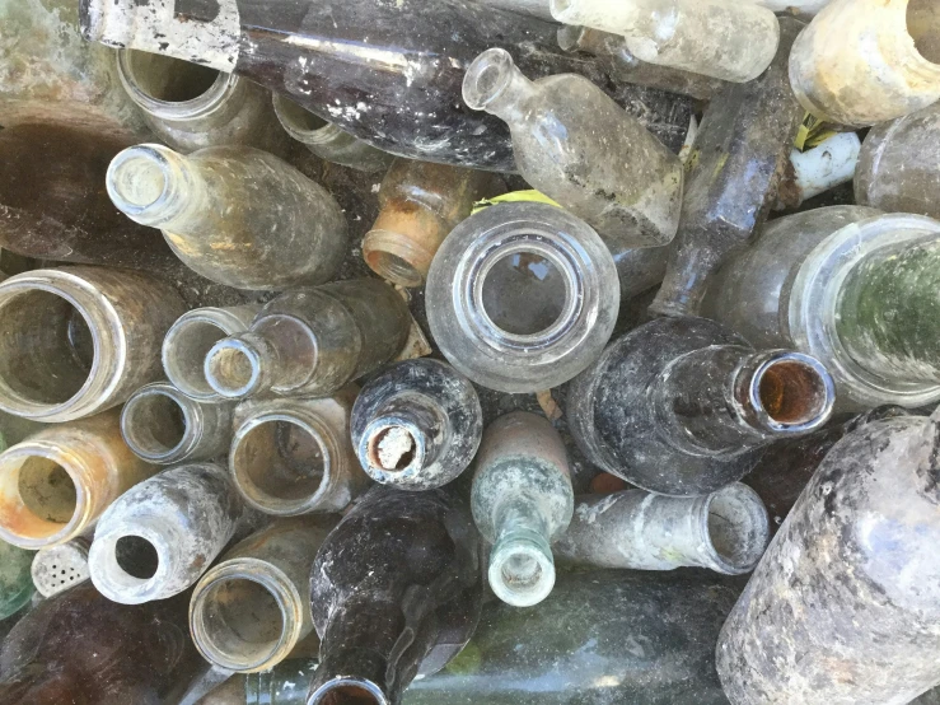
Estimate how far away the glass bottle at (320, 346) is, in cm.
34.5
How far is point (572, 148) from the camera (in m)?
0.316
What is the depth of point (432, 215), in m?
0.385
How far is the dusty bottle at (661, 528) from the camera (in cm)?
35.6
